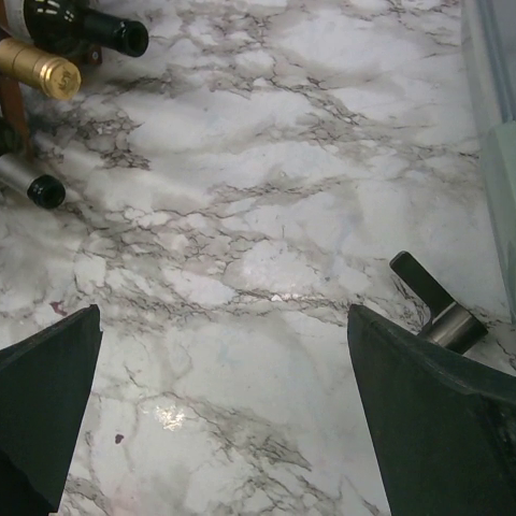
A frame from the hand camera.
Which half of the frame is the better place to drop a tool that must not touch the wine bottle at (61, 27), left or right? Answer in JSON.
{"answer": "right"}

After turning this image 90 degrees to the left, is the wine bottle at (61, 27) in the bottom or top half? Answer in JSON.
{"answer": "bottom"}

